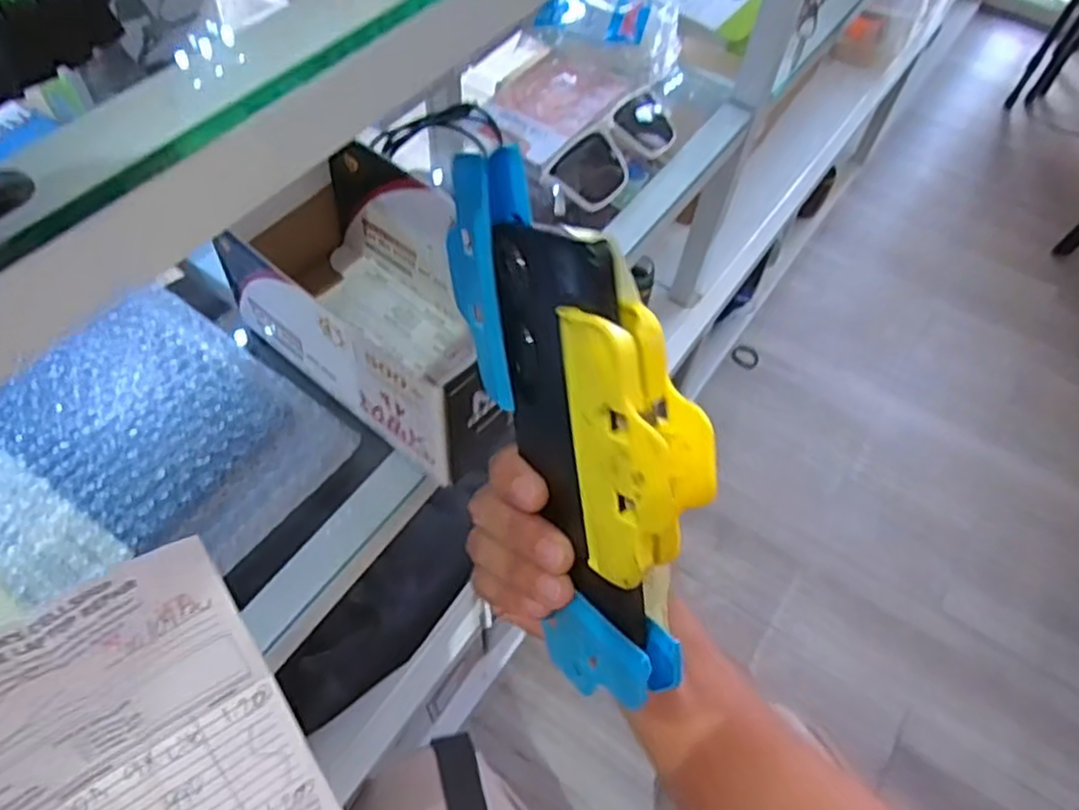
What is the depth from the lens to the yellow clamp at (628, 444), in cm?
23.5
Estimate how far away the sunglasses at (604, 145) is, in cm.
56.2
